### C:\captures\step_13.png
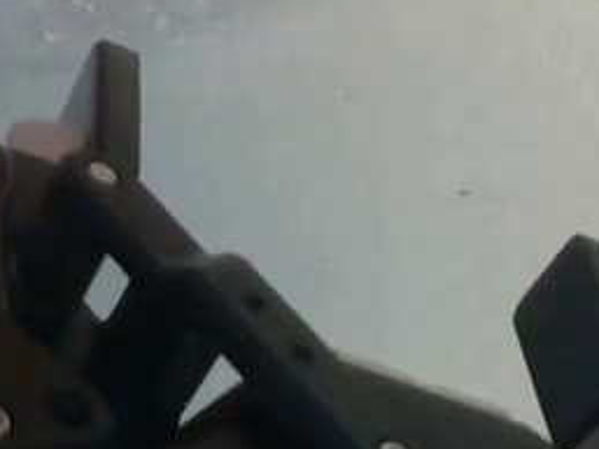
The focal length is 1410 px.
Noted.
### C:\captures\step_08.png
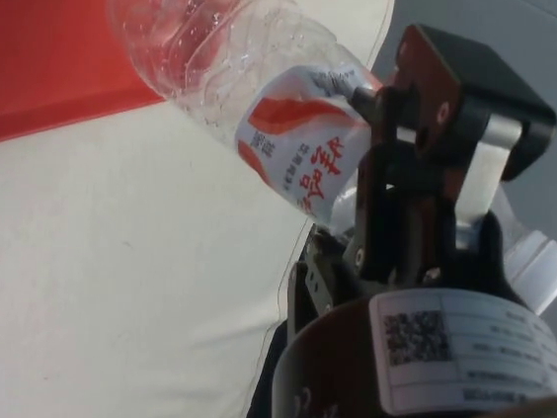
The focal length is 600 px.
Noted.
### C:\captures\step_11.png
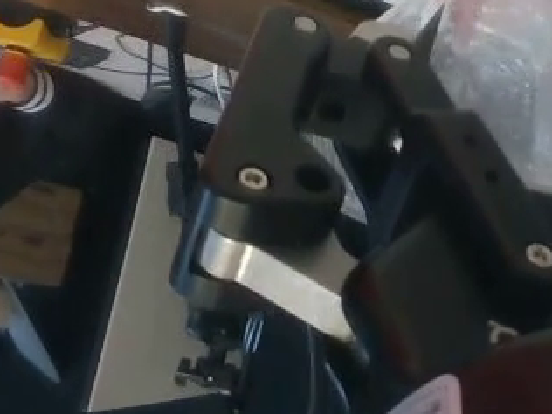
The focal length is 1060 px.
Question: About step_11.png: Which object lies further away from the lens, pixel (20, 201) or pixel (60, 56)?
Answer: pixel (20, 201)

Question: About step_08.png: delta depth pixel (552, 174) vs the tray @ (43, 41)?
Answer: about 69.9 cm

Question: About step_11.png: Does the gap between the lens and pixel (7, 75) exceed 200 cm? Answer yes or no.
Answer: no

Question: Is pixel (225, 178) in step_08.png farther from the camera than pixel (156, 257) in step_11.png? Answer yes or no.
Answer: no

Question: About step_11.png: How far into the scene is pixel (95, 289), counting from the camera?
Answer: about 343.9 cm

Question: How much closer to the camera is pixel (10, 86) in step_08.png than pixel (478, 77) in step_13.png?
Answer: 12.2 cm

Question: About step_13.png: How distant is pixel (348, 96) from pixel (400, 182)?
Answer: about 4.0 cm

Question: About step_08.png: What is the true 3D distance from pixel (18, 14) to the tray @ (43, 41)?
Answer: about 2.2 cm

